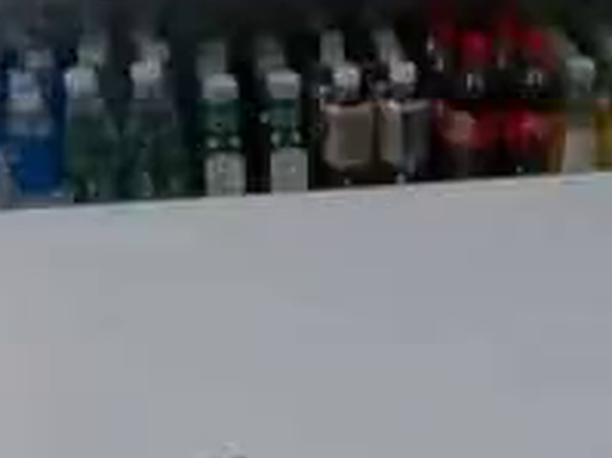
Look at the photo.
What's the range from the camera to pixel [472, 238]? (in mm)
381 mm

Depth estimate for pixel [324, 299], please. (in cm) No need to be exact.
35 cm

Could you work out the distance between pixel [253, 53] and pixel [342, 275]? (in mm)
956 mm

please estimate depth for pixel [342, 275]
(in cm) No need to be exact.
36 cm

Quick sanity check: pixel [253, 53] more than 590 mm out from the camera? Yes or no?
yes

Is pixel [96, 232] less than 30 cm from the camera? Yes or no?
no

